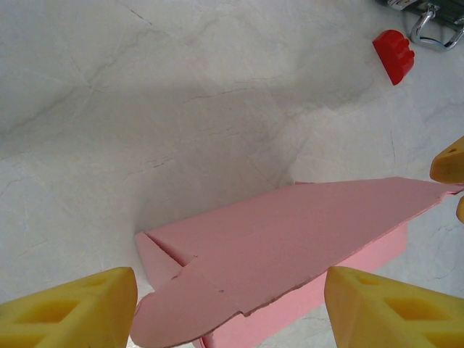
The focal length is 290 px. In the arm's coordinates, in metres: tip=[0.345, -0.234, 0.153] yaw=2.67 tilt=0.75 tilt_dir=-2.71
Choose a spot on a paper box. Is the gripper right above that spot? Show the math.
Paper box: pixel (235, 271)
Where the gripper would land: (202, 270)
Offset right in the picture ≈ 0.011 m
Offset up in the picture ≈ 0.000 m
Picture right, in the arm's axes = (cos(yaw), sin(yaw)) = (cos(2.67), sin(2.67)) = (-0.891, 0.454)
Picture up, in the arm's axes = (-sin(yaw), cos(yaw)) = (-0.454, -0.891)
Move = offset right · picture right + offset up · picture up = 0.011 · (-0.891, 0.454) + 0.000 · (-0.454, -0.891) = (-0.010, 0.005) m
Goal = tip + move = (0.345, -0.234) + (-0.010, 0.005) = (0.335, -0.229) m
Distance to move = √((-0.010)² + 0.005²) = 0.011 m
Lined up (within 0.02 m)? 0.011 < 0.02, so yes
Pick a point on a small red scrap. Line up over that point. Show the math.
Small red scrap: pixel (392, 45)
Where the gripper would land: (202, 270)
Offset right in the picture ≈ 0.286 m
Offset up in the picture ≈ 0.219 m
Picture right, in the arm's axes = (cos(yaw), sin(yaw)) = (cos(2.67), sin(2.67)) = (-0.891, 0.454)
Picture up, in the arm's axes = (-sin(yaw), cos(yaw)) = (-0.454, -0.891)
Move = offset right · picture right + offset up · picture up = 0.286 · (-0.891, 0.454) + 0.219 · (-0.454, -0.891) = (-0.354, -0.065) m
Goal = tip + move = (0.345, -0.234) + (-0.354, -0.065) = (-0.009, -0.299) m
Distance to move = √((-0.354)² + (-0.065)²) = 0.360 m
Lined up before the move (within 0.02 m)? 0.360 ≥ 0.02, so no
